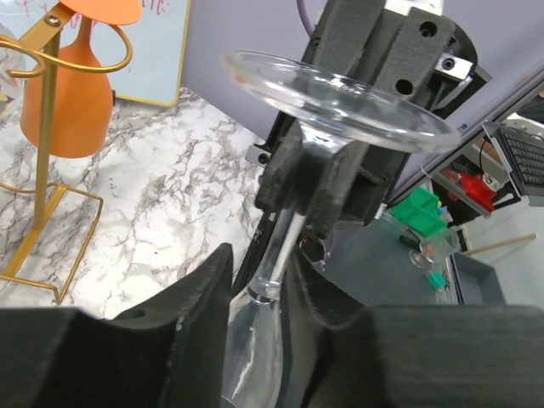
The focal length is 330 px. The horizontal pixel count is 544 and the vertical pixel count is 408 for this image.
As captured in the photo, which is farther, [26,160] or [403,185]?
[403,185]

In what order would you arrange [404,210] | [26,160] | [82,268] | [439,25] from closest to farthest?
[439,25]
[82,268]
[26,160]
[404,210]

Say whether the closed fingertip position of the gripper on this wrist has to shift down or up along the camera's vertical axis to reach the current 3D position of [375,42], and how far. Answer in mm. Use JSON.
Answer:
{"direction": "up", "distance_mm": 99}

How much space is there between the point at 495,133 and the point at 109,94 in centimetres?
70.2

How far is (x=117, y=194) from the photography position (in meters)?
0.564

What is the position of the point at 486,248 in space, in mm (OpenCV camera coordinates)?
(1772, 339, 2762)

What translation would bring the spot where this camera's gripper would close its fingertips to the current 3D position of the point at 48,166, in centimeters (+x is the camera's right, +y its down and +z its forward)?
(-22.7, -6.2, 19.1)

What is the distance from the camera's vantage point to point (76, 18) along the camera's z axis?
1.925 feet

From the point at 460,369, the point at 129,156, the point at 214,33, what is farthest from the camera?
the point at 214,33

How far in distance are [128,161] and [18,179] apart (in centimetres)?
17.2

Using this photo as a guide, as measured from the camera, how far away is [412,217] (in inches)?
38.53

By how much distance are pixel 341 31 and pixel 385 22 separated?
25 mm

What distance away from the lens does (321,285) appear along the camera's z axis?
0.096 meters

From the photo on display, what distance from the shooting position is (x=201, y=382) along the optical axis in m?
0.080

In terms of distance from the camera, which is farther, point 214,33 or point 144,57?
point 214,33

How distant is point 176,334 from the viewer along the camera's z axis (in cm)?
6.1

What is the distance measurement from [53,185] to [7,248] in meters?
0.100

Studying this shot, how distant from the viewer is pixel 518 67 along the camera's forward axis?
2.213ft

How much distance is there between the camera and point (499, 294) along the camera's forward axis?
2.402 metres

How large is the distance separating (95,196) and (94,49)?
1.029 feet

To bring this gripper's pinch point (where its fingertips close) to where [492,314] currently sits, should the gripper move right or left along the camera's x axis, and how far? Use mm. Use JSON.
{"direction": "right", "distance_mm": 29}

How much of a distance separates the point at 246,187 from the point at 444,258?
579 millimetres

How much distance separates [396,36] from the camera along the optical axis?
156 mm

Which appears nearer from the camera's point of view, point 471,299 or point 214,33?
point 214,33

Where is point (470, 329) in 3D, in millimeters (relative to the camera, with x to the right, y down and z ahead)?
(19, 12, 33)

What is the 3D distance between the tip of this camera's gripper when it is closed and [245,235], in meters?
0.516

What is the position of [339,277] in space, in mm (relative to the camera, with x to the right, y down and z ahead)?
(141, 151, 725)
